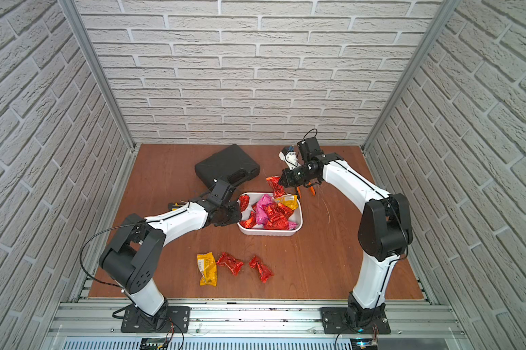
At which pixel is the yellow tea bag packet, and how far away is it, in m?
(207, 263), 0.812 m
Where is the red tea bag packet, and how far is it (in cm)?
(234, 265), 83.1 cm
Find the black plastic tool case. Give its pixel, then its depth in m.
(225, 163), 1.104 m
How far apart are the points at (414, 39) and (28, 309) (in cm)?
146.9
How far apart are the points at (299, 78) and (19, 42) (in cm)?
88.4
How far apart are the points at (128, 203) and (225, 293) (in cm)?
54.0
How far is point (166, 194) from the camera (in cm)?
105.5
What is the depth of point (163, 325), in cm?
73.4
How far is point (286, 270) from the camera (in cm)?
85.7
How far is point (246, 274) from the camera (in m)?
0.846
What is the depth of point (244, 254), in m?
0.890
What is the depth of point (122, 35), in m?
0.864
